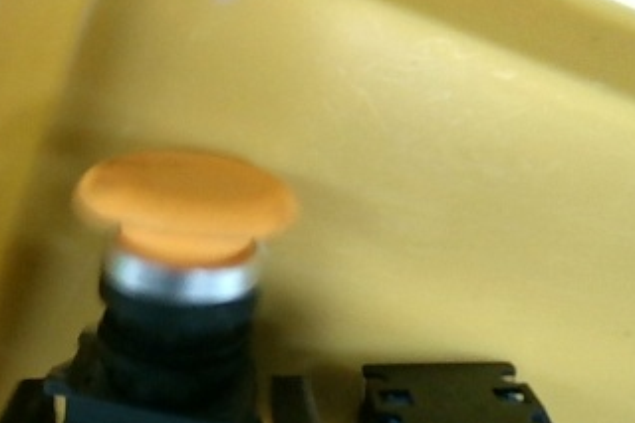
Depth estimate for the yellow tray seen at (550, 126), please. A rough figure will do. 15 centimetres
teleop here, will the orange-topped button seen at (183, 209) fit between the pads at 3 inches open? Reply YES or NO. YES
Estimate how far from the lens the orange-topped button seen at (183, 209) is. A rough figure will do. 13 centimetres
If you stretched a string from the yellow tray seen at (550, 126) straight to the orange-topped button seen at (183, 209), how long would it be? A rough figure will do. 8 centimetres
